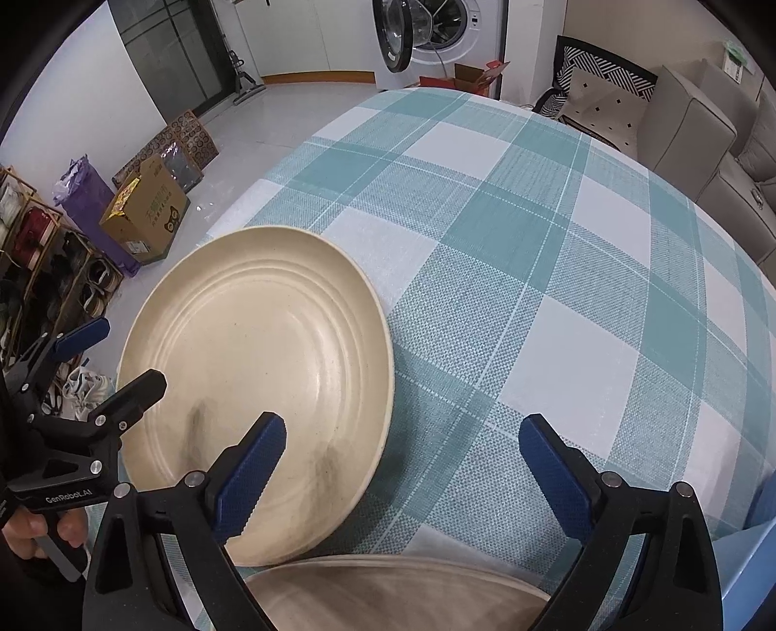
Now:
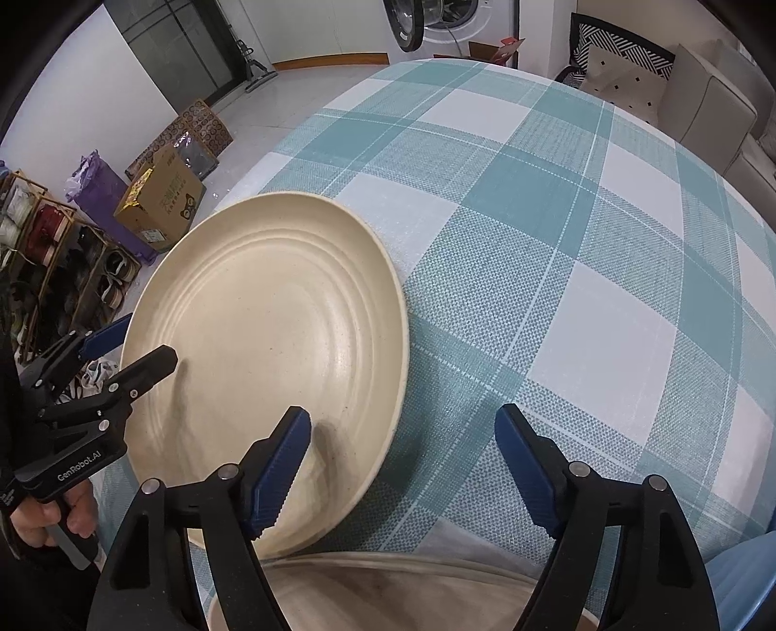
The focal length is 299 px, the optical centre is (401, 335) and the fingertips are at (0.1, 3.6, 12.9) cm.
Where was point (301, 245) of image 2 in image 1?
[291, 276]
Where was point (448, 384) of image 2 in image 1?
[428, 407]
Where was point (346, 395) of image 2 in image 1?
[337, 417]
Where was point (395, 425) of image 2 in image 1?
[383, 443]
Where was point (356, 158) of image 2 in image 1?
[344, 192]
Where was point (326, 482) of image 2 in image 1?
[321, 494]
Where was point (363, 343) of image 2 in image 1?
[351, 370]
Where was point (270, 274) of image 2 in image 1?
[264, 303]
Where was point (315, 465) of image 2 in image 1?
[310, 479]
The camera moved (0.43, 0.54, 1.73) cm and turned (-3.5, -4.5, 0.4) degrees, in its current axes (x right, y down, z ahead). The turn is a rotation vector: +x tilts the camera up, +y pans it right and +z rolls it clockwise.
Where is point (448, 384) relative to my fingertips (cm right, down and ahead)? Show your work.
Same point in image 1: (428, 407)
Lens distortion: small
Without the rotation = (428, 407) rotated by (3.5, 4.5, -0.4) degrees = (452, 388)
Parallax in x = 452 - 448 = 4 px, too small to triangulate
Estimated depth ~ 13.0 cm
Right of the camera = (x - centre x) * depth / focal length = (448 - 401) * 13.0 / 299 = 2.0 cm
Down from the camera = (y - centre y) * depth / focal length = (384 - 335) * 13.0 / 299 = 2.1 cm
From the fingertips = (right, down, depth) - fingertips = (2.0, 2.1, 13.0) - (0.1, 3.6, 12.9) = (1.9, -1.5, 0.1) cm
Between the fingers? maybe
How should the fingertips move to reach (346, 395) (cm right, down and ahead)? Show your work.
Same point in image 1: (337, 417)
Lens distortion: small
Without the rotation = (337, 417) rotated by (3.5, 4.5, -0.4) degrees = (362, 397)
Parallax in x = 362 - 346 = 16 px
Pixels from centre = 362 - 401 = -39 px
Depth = (focal length * move right - pixels from centre * move ahead) / parallax = (299 * 0.43 - (-39) * 1.73) / 16 = (128.57 - (-67.47)) / 16 = 196.04 / 16 = 12.3 cm
Right of the camera = (x - centre x) * depth / focal length = (346 - 401) * 12.3 / 299 = -2.3 cm
Down from the camera = (y - centre y) * depth / focal length = (395 - 335) * 12.3 / 299 = 2.5 cm
From the fingertips = (right, down, depth) - fingertips = (-2.3, 2.5, 12.3) - (0.1, 3.6, 12.9) = (-2.4, -1.1, -0.6) cm
Between the fingers? maybe
